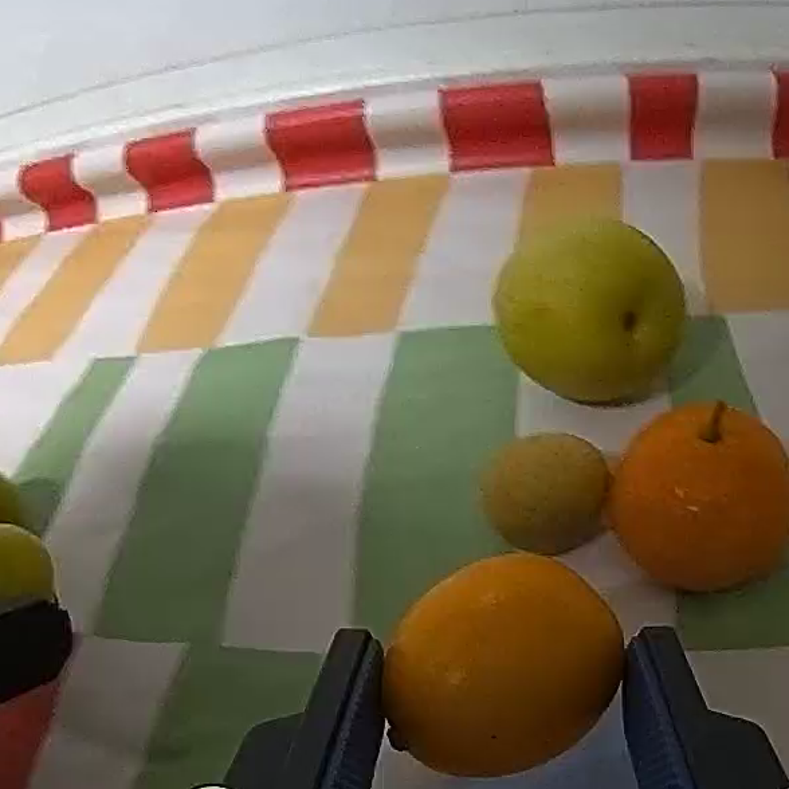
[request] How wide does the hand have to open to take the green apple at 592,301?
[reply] Roughly 49 millimetres.
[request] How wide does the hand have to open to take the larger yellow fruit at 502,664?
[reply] Roughly 36 millimetres.
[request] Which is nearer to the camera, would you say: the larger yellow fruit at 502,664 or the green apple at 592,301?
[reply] The larger yellow fruit.
